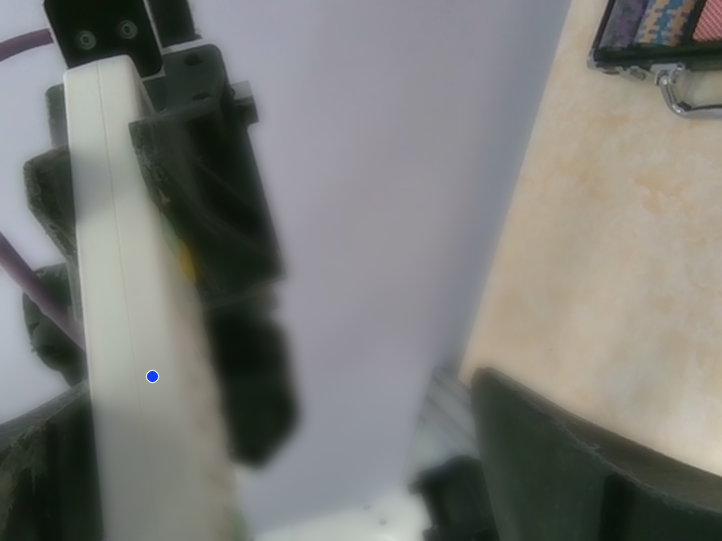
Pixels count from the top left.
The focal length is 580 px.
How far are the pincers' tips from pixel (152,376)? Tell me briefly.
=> Looks like 4 cm.
